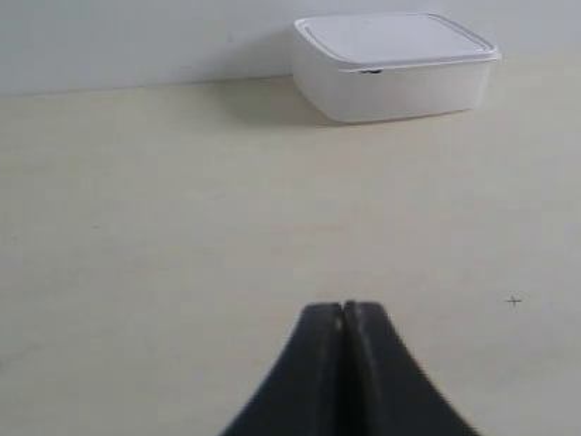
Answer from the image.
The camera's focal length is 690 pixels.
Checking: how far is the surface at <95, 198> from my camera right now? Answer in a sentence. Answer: I'd say 512 mm.
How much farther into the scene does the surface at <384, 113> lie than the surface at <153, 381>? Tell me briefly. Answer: 268 mm.
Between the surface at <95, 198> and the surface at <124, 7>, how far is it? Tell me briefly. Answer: Just about 214 mm.
